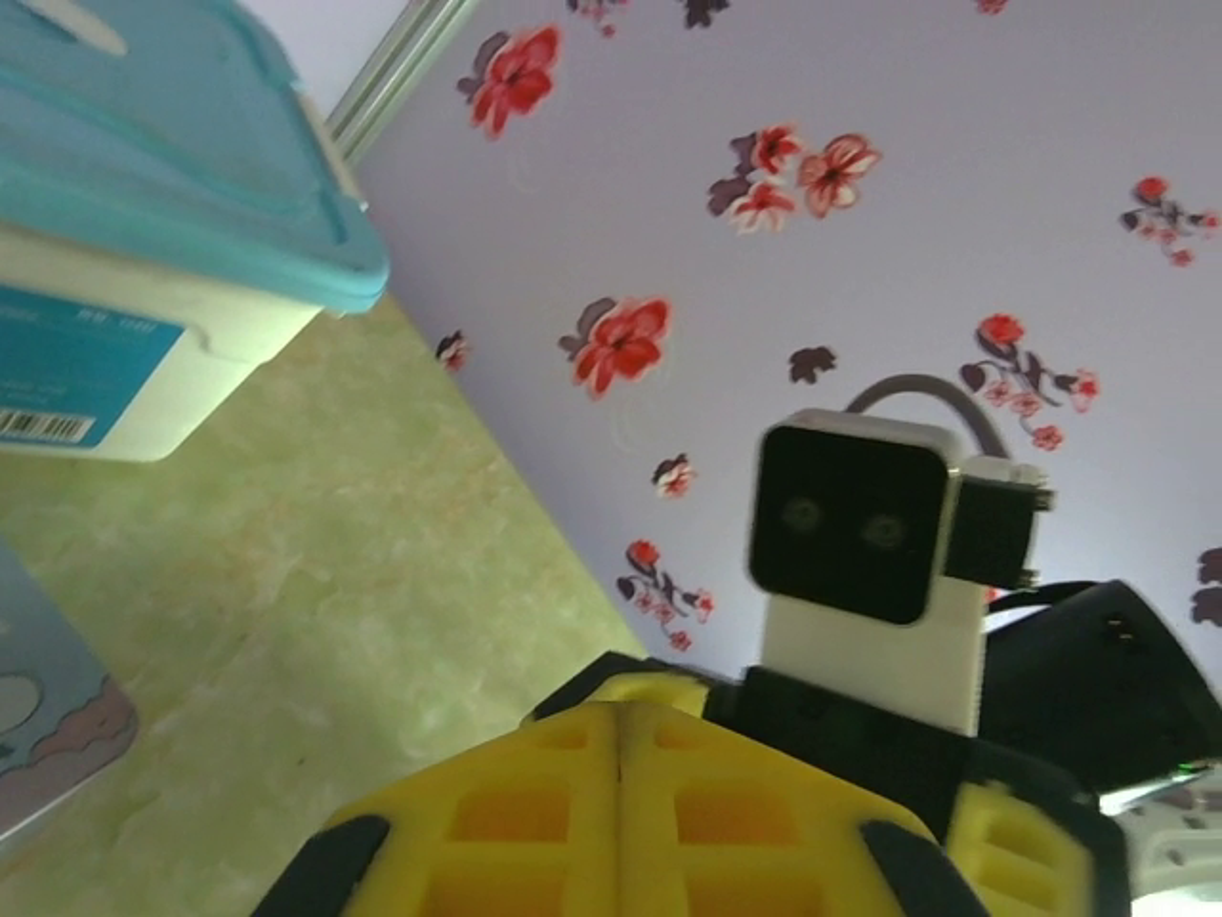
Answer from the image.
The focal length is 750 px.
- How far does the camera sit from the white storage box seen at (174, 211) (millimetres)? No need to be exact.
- Roughly 277 mm.
